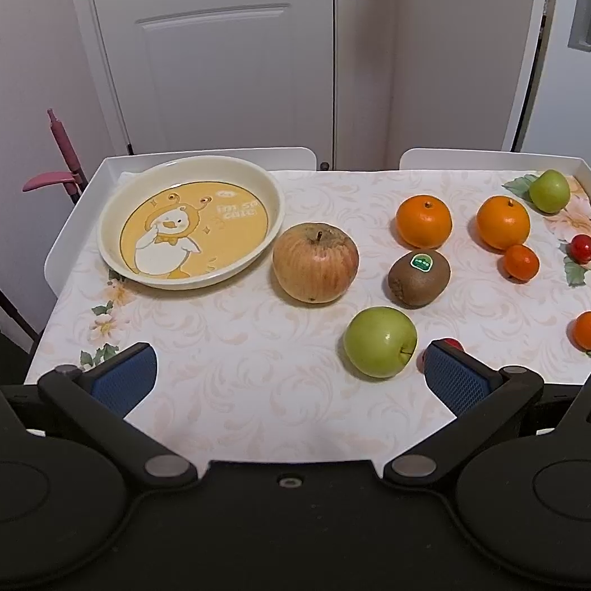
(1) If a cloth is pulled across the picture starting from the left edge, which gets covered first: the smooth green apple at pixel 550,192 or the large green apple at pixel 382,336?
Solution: the large green apple
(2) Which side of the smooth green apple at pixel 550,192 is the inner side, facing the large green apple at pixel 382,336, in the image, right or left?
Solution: left
